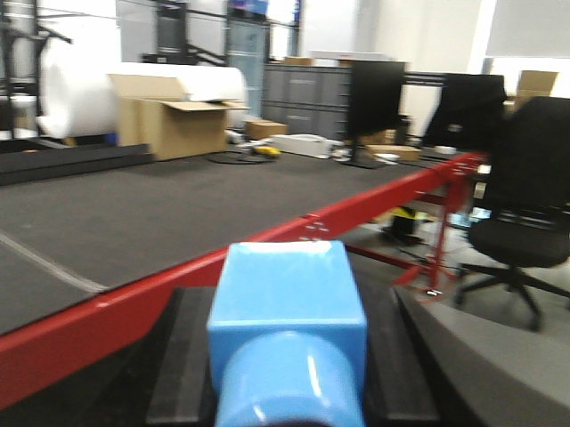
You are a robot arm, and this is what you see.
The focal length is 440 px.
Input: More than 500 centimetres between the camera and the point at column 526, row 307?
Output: No.
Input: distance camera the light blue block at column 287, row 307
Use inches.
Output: 3.6 inches.
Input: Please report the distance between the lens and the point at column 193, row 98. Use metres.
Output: 2.201 metres.
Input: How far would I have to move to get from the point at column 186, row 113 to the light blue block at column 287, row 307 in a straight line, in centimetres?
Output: 188.5 centimetres.
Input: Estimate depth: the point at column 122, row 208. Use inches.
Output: 49.1 inches.
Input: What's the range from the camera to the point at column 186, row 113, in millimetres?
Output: 1889 millimetres.
